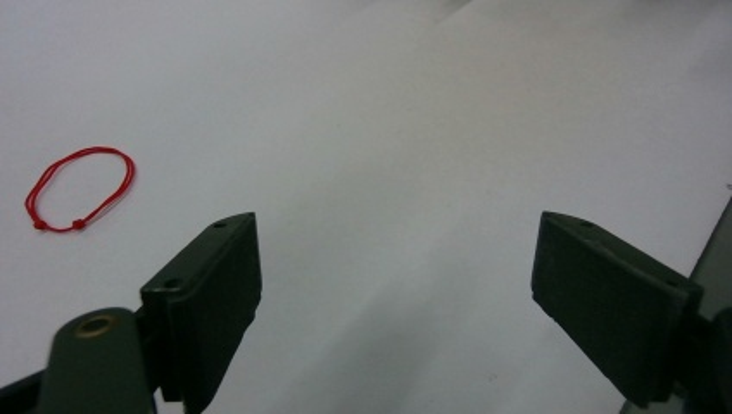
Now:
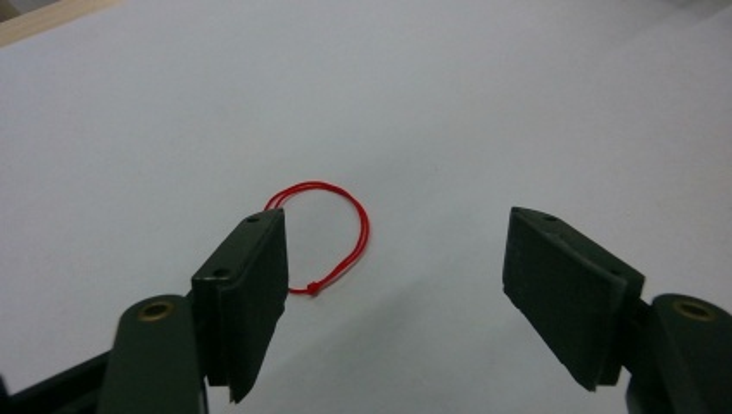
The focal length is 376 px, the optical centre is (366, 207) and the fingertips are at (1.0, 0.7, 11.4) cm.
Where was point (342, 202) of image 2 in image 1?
[116, 159]
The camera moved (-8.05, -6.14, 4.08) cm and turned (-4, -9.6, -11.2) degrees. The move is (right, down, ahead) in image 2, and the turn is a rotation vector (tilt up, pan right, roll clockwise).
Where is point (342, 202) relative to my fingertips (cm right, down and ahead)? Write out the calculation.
Same point in image 1: (116, 159)
Lens distortion: small
Corrected for the turn = (116, 159) rotated by (4, 9.6, 11.2) degrees = (210, 99)
Parallax in x = 210 - 342 = -132 px
Pixels from centre = 210 - 366 = -156 px
Depth = (focal length * move right - pixels from centre * move ahead) / parallax = (376 * (-8.05) - (-156) * 4.08) / (-132) = (-3026.8 - (-636.48)) / (-132) = -2390.32 / (-132) = 18.1 cm
Right of the camera = (x - centre x) * depth / focal length = (342 - 366) * 18.1 / 376 = -1.2 cm
Down from the camera = (y - centre y) * depth / focal length = (202 - 207) * 18.1 / 376 = -0.2 cm
From the fingertips = (right, down, depth) - fingertips = (-1.2, -0.2, 18.1) - (1.0, 0.7, 11.4) = (-2.2, -0.9, 6.7) cm
Is that point where the fingertips would close? no
